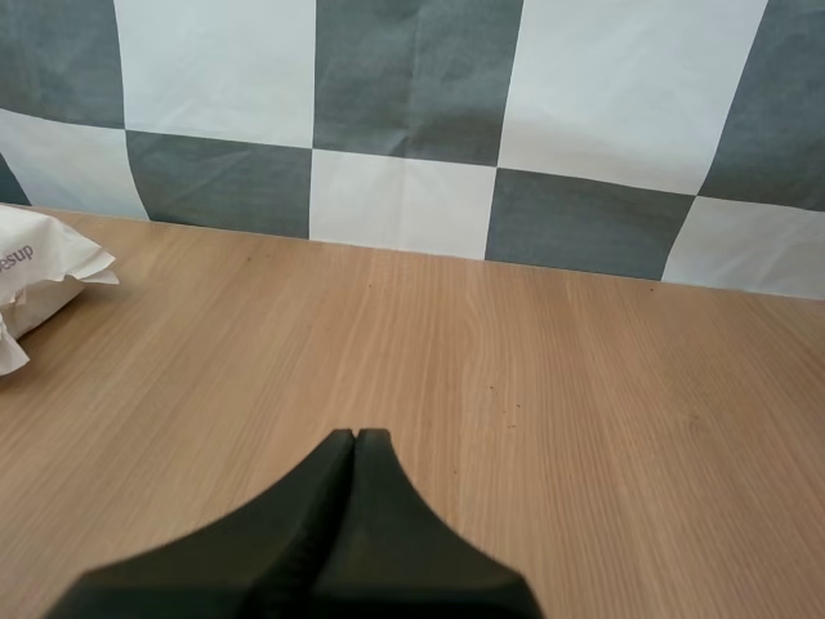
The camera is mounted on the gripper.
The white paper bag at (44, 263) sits 0.298 meters from the camera.
